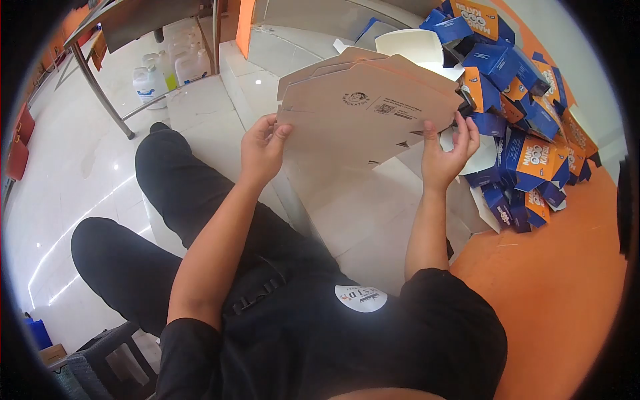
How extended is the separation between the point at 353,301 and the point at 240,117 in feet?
2.19

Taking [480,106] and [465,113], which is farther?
[465,113]

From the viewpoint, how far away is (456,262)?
0.58 metres

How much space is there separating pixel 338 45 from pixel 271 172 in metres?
0.44

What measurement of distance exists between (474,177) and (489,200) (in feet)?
0.29

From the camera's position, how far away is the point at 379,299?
0.834 ft

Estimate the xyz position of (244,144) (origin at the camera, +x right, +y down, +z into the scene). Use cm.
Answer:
(-12.5, -10.4, 31.2)

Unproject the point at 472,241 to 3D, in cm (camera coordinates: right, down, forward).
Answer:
(56.7, 12.7, 60.8)

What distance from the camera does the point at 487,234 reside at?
0.58 metres

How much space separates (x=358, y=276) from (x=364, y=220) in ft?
0.47

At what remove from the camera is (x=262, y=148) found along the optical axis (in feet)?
1.03

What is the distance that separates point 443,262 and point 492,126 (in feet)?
1.28

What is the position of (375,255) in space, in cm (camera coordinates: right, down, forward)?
(14.5, 12.6, 51.2)

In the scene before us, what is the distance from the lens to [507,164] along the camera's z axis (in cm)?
40.2

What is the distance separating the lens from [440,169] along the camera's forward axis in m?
0.30

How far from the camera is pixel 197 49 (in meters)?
0.68

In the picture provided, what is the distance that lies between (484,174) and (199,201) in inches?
27.33

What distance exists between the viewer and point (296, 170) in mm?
485

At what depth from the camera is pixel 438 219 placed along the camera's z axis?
0.34 metres
